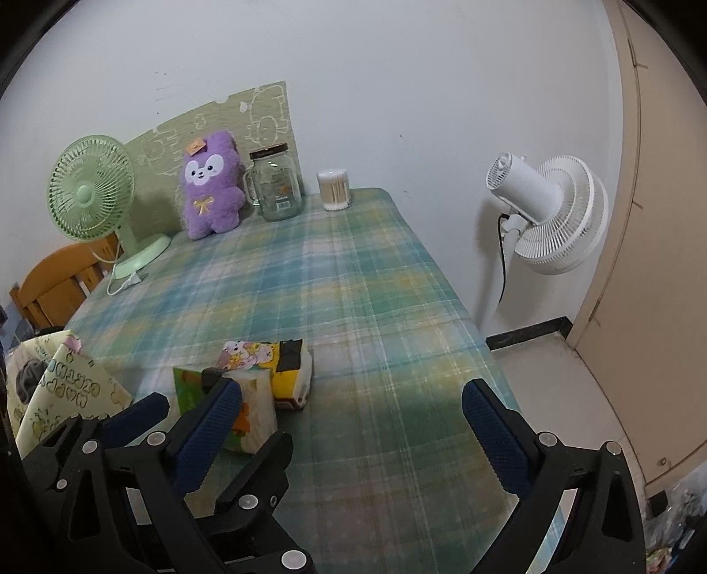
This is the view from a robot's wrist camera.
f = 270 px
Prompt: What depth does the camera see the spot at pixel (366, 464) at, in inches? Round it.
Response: 6 inches.

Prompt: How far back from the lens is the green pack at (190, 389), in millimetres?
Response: 153 millimetres.

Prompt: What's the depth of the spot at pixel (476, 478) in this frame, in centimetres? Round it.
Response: 13 centimetres.

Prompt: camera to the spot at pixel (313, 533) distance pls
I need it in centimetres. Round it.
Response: 12 centimetres.

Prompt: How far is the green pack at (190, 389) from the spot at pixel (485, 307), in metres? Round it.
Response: 0.91 metres.

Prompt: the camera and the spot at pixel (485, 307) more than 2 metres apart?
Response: No.

